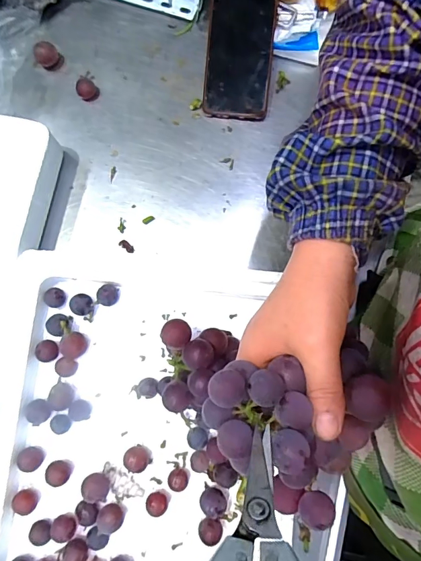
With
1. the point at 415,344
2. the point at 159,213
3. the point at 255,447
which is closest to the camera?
the point at 255,447

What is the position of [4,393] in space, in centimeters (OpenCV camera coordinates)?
(-21.9, 12.0, 42.5)

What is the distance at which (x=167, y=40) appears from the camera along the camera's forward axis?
0.49m

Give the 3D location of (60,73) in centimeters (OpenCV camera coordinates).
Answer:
(-18.4, -25.4, 49.1)

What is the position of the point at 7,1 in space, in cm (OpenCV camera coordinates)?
(-24.9, -34.2, 49.1)

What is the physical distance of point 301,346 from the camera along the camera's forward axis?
0.24 m

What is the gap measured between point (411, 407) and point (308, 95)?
37.7 cm

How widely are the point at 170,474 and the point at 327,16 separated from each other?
0.53m

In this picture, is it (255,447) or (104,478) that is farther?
(104,478)

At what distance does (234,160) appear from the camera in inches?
18.57

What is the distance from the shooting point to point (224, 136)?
1.566 feet

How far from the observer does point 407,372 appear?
0.848 feet

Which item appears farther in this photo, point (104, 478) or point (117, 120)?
point (117, 120)

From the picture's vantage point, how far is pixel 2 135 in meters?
0.44

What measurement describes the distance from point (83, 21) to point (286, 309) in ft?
1.55

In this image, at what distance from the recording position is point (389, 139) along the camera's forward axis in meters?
0.26

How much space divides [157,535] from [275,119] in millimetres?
471

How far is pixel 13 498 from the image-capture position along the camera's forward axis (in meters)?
0.39

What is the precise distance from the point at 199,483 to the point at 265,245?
260mm

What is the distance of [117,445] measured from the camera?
0.41 meters

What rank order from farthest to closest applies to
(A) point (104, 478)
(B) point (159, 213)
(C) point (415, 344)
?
(B) point (159, 213), (A) point (104, 478), (C) point (415, 344)

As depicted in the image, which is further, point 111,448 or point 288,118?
point 288,118

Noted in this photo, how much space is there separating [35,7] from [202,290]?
0.40 metres
